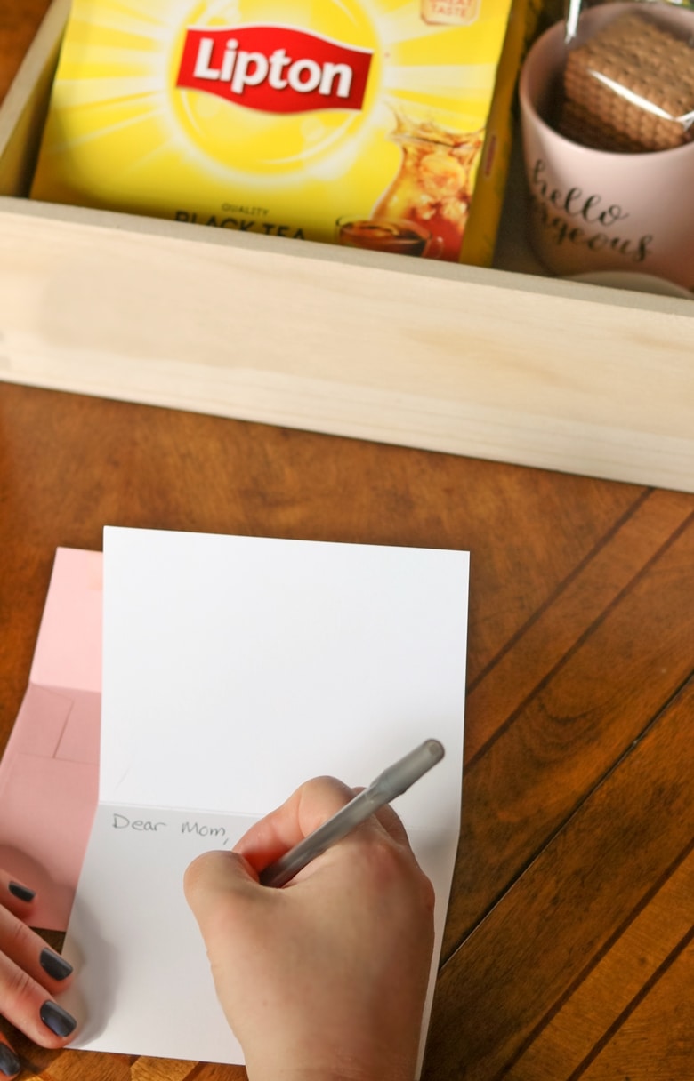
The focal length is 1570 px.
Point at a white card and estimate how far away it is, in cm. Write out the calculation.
Position in the image: (247, 740)
Edge pixels: (74, 1042), (359, 545)
Apparent size = √((359 − 74)² + (1042 − 545)²) = 573 px
Real size ≈ 23.2 cm
Depth = focal length × real size / apparent size = 1570 × 23.2 / 573 = 63.6 cm
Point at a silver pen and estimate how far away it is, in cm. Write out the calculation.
Position in the image: (355, 811)
Edge pixels: (262, 884), (439, 744)
Apparent size = √((439 − 262)² + (884 − 744)²) = 226 px
Real size ≈ 7.9 cm
Depth = focal length × real size / apparent size = 1570 × 7.9 / 226 = 54.9 cm
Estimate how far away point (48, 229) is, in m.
0.595
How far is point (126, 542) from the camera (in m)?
0.665
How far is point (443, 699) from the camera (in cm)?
63.4
